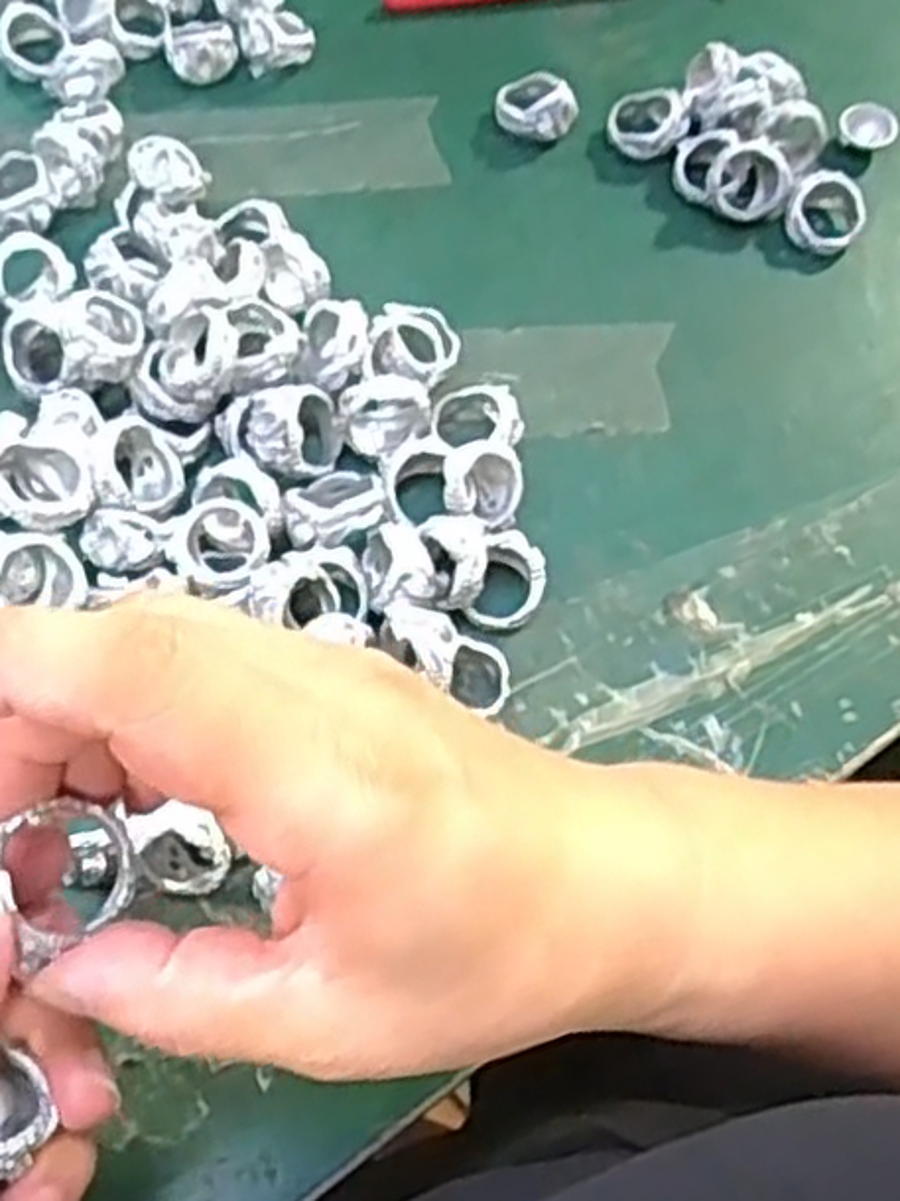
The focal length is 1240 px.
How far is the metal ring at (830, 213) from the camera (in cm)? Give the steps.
Opposite edges: (824, 169), (824, 257)
True size: about 3.0 cm
Size in pixels = 257 - 169 = 88 px
Distance = focal length * true size / size in pixels = 1240 * 3.0 / 88 = 42.3 cm
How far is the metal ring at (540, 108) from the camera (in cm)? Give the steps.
Opposite edges: (493, 107), (579, 107)
True size: about 3.1 cm
Size in pixels = 579 - 493 = 86 px
Distance = focal length * true size / size in pixels = 1240 * 3.1 / 86 = 44.7 cm
